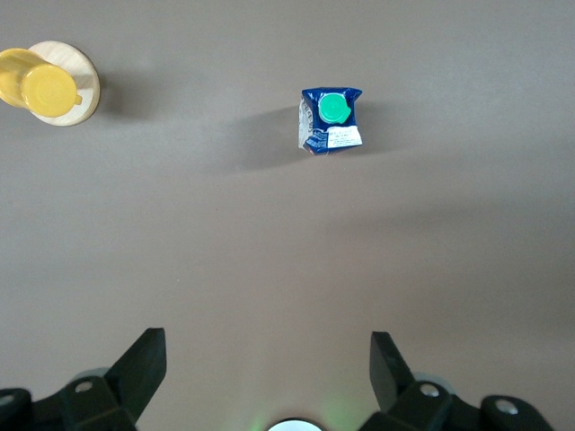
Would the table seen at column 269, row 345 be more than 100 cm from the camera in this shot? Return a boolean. false
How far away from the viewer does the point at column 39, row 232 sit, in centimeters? about 62.8 cm
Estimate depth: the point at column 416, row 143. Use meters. about 0.583 m
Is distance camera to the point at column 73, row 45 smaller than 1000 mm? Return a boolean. true
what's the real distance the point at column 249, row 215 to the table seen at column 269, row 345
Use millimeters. about 258 mm
